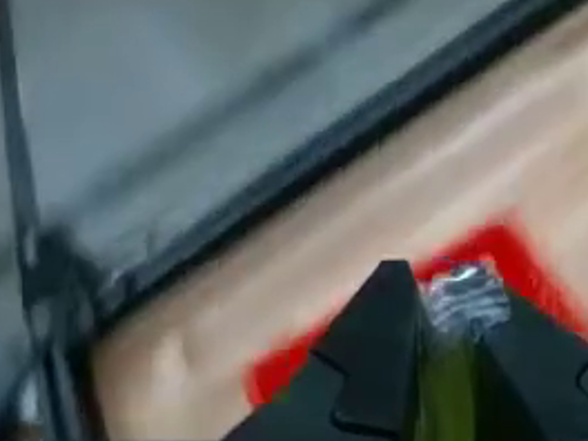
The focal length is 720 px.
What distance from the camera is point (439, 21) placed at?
159.7cm

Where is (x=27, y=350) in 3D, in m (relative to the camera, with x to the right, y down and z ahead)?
(-0.129, 0.063, 0.372)

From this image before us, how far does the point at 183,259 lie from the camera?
14.55 inches

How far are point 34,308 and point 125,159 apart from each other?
4.922 feet

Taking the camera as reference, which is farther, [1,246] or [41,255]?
[1,246]

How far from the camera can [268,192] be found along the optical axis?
36.5 centimetres

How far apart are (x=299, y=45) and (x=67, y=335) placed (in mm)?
1482

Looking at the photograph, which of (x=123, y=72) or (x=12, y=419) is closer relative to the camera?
(x=12, y=419)

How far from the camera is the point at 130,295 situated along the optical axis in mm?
372

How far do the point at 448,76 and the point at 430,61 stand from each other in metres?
0.01

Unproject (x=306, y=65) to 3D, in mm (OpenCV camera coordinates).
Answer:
(32, -371, 1712)

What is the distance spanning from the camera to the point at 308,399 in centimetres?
6.7

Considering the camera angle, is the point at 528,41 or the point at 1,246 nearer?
the point at 528,41

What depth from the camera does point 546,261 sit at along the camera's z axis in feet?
0.96

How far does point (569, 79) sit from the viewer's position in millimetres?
332

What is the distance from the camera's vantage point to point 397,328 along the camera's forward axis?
81 millimetres

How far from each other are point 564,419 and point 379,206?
28.8 cm
